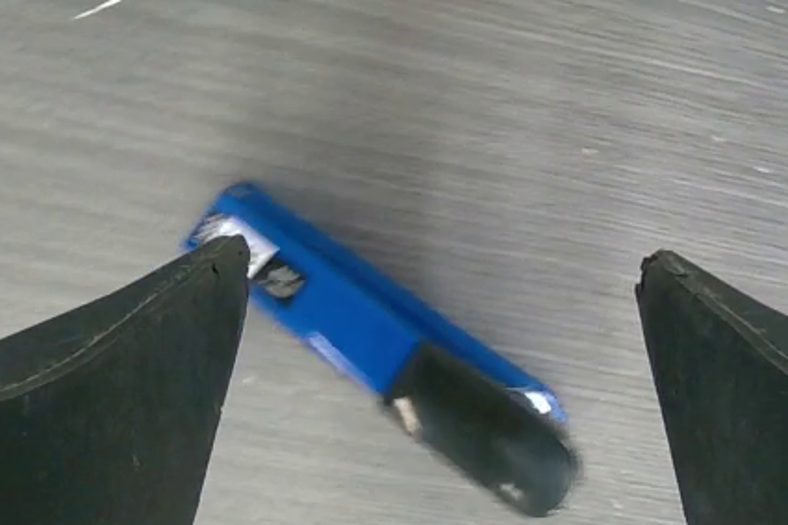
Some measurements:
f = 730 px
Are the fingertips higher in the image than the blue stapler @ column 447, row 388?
Yes.

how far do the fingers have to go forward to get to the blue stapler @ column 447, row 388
0.007 m along the approach axis.

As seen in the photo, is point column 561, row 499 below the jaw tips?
Yes.

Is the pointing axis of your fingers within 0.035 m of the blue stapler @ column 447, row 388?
No

